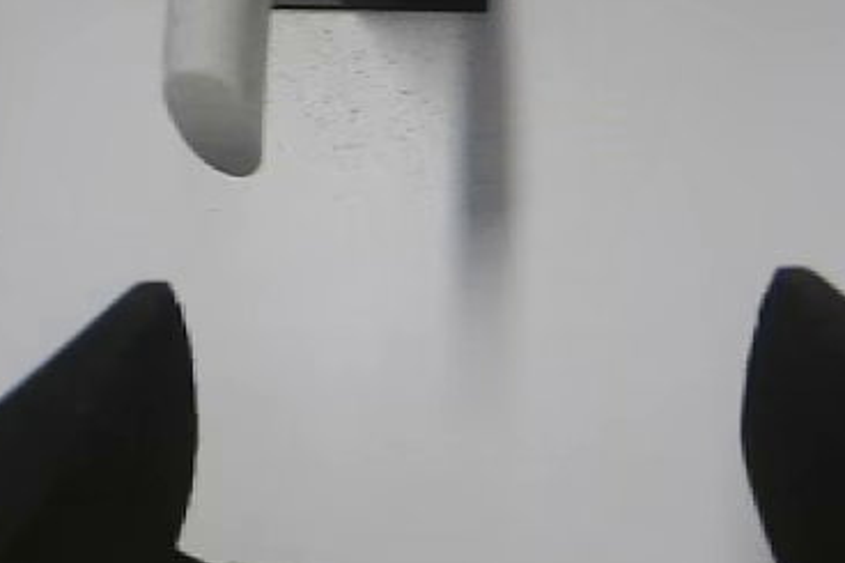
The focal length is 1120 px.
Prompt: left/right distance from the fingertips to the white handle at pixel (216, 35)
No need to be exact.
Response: left 5 centimeters

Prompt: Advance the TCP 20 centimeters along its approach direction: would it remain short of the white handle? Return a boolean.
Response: false

